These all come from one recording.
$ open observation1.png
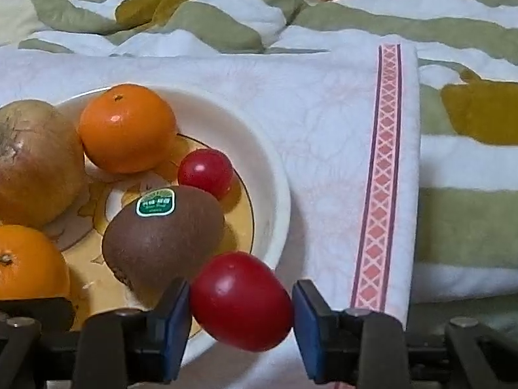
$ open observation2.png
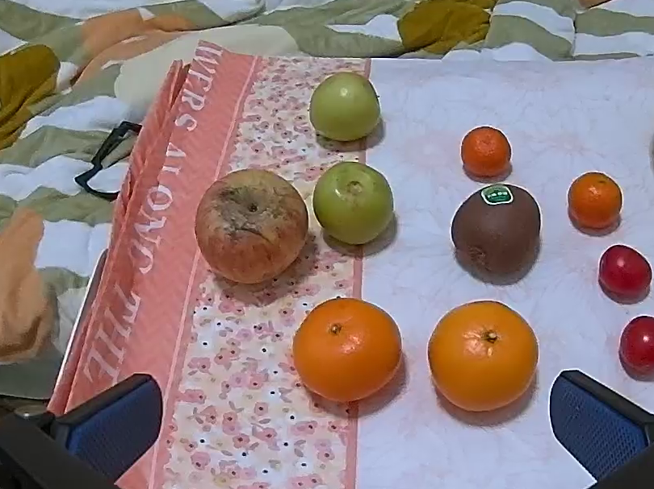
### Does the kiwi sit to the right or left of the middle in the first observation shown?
left

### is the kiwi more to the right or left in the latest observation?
right

